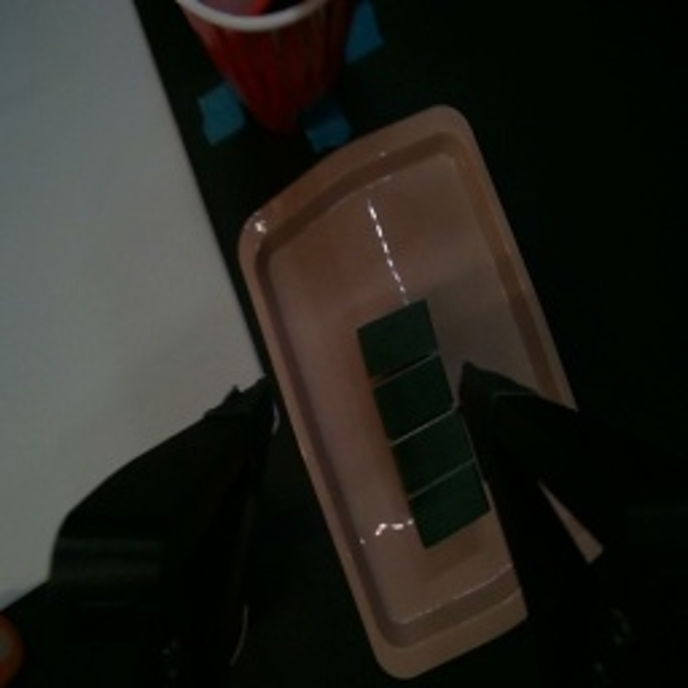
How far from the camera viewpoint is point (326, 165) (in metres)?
0.254

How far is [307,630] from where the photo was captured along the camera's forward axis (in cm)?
24.2

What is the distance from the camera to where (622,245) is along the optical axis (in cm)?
26.2

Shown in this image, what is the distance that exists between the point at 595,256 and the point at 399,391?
0.148 metres

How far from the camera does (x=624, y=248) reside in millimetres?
262

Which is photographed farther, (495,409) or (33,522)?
(33,522)

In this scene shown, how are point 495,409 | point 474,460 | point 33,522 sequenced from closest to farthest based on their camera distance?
point 495,409 < point 474,460 < point 33,522

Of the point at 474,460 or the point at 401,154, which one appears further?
the point at 401,154

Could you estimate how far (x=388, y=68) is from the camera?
269mm

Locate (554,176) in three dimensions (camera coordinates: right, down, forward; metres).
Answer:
(0.132, -0.080, 0.265)

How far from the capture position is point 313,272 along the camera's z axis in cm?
25.9

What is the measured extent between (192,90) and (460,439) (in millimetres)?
229

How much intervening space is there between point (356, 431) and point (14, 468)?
204 mm

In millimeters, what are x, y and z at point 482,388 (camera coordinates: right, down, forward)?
(41, 10, 126)

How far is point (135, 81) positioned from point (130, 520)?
0.263 meters

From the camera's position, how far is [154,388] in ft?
0.827

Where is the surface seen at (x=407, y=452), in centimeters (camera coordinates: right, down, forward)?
(3.1, 4.2, 21.6)

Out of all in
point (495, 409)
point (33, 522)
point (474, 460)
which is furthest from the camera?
point (33, 522)

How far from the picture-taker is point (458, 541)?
0.809ft

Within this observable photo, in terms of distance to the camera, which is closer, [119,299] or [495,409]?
[495,409]

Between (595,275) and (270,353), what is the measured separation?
20.4cm

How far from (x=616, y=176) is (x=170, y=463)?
291 mm

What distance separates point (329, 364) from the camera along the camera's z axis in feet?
0.836
